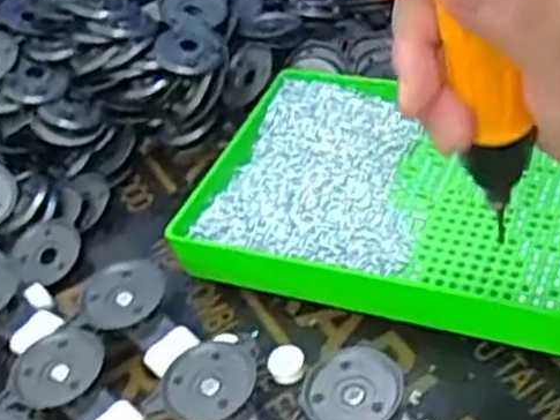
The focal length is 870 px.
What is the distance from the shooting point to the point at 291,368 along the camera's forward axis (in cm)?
42.8

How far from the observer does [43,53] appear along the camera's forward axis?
563 millimetres

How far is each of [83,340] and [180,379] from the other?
5.8 cm

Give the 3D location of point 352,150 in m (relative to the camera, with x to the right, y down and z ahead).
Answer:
(0.042, -0.034, 0.503)

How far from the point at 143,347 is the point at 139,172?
145mm

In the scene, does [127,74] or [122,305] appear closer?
[122,305]

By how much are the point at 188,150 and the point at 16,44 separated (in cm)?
12.5

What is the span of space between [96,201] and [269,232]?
0.126 m

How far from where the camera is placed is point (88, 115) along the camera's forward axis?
0.557 m

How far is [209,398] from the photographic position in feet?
1.316

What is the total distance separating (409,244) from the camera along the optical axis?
1.491 feet

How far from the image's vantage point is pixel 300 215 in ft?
1.583

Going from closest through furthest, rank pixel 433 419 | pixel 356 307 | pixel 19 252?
pixel 433 419, pixel 356 307, pixel 19 252

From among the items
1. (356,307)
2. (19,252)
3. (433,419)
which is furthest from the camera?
(19,252)

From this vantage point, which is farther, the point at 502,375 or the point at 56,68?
the point at 56,68

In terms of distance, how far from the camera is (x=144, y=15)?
564 millimetres

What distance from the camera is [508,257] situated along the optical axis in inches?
17.07

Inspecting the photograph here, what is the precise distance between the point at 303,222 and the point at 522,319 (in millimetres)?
143

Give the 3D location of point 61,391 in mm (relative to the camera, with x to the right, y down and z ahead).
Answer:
(-101, 85, 423)

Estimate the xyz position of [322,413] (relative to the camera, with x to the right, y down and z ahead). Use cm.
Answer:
(1.9, 8.8, 37.9)

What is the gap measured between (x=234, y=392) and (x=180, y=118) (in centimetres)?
21.1

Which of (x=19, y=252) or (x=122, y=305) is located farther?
(x=19, y=252)

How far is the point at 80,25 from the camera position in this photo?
1.824ft
